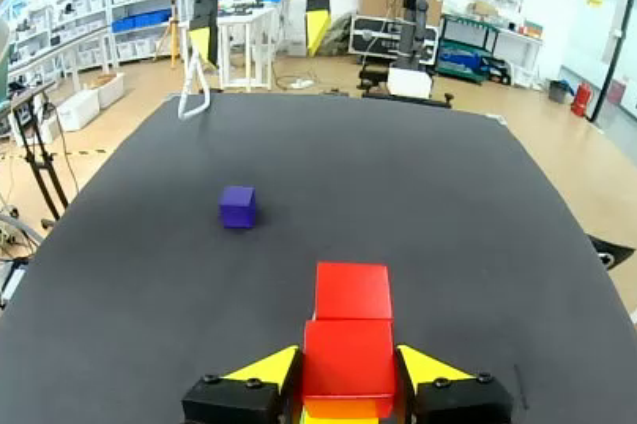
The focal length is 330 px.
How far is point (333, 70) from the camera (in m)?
3.20
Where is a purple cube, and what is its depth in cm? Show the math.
Location: (240, 197)
Edges: (238, 186), (238, 227)
Apparent size = 227 - 186 = 41 px
Physical size ~ 4.0 cm
Distance from the camera = focal length * physical size / apparent size = 330 * 4.0 / 41 = 32.2 cm
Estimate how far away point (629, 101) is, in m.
2.80
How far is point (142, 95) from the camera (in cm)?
247.4
